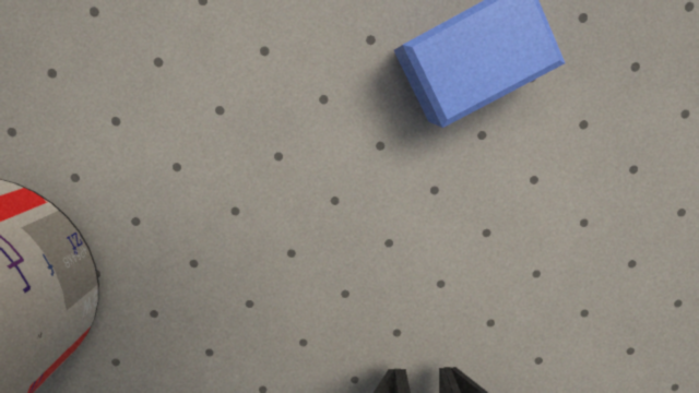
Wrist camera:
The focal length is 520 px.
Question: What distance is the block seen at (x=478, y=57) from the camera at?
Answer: 4.1 inches

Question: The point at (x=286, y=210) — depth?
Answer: 5.1 inches

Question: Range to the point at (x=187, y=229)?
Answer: 5.1 inches

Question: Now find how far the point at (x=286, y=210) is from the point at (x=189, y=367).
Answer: 2.0 inches

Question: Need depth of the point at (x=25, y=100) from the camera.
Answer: 4.8 inches

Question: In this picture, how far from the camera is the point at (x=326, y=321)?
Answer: 5.4 inches

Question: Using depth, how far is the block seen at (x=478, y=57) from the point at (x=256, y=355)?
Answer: 3.7 inches

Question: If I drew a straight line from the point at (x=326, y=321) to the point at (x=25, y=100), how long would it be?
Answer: 3.6 inches

